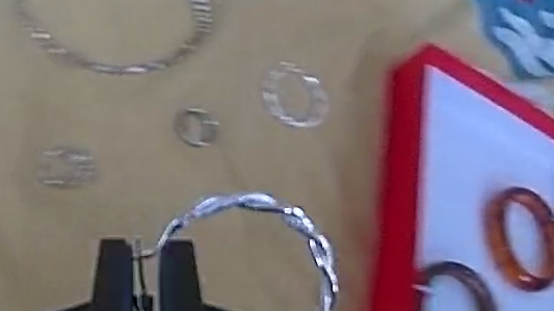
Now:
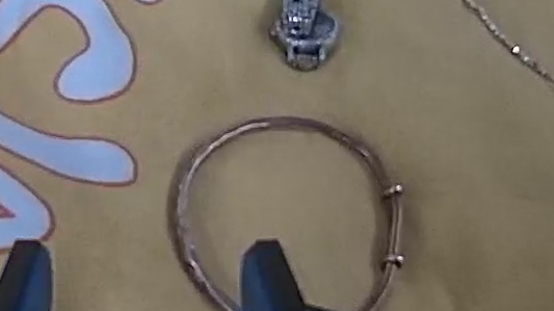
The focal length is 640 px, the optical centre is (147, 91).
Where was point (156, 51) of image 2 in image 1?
out of view
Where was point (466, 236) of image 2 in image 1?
out of view
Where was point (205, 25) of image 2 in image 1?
out of view
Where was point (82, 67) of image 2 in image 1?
out of view
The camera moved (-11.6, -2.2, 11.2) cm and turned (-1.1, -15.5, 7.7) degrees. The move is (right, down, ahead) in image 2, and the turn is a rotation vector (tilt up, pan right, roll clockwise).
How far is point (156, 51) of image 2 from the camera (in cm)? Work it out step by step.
Same point in image 1: out of view, so can't triangulate
Depth by eye ~ 20.1 cm
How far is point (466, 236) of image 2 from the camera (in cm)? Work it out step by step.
Same point in image 1: out of view, so can't triangulate
Depth by eye ~ 17.5 cm
